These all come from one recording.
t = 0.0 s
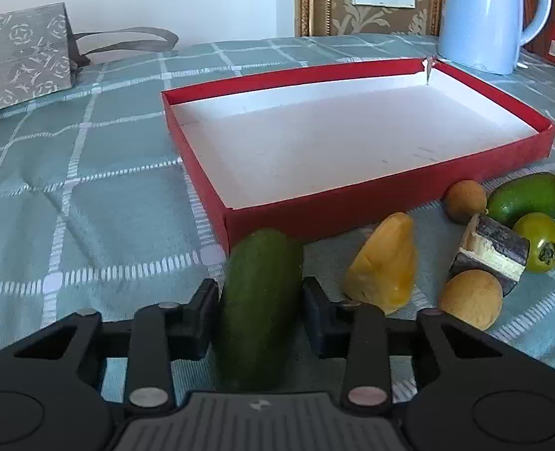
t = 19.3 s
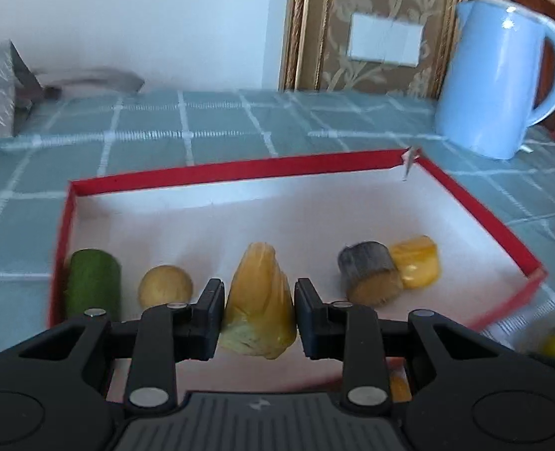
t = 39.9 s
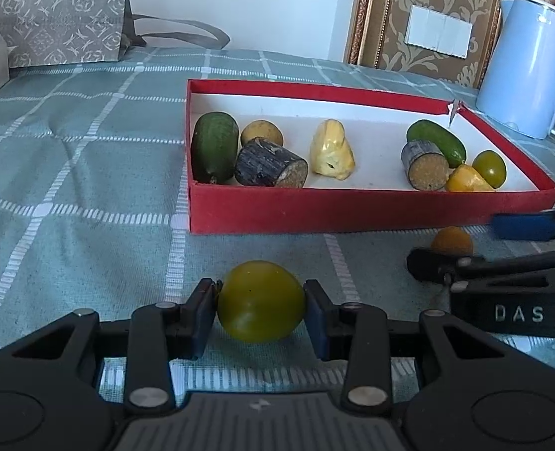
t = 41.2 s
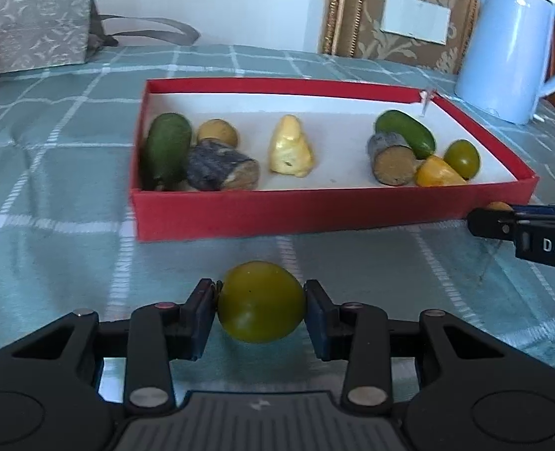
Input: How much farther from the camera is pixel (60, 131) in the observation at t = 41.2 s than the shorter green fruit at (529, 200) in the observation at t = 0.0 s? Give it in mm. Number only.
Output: 87
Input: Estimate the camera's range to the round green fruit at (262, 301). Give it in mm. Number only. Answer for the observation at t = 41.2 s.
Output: 132
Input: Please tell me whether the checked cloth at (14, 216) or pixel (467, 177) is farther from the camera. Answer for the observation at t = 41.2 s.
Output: pixel (467, 177)
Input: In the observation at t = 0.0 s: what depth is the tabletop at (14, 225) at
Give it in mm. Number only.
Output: 209
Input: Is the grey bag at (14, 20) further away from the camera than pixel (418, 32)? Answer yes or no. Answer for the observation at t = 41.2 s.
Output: No
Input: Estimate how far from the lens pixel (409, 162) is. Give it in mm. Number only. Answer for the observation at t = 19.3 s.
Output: 359
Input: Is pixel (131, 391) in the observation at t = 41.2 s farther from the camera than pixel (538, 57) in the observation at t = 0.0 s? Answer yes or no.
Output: No
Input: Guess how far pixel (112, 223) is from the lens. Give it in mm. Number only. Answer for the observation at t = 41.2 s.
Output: 207
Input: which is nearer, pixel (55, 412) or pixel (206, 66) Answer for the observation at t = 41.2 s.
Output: pixel (55, 412)
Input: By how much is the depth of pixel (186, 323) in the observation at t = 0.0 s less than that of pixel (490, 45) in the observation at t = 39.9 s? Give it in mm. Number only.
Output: 626
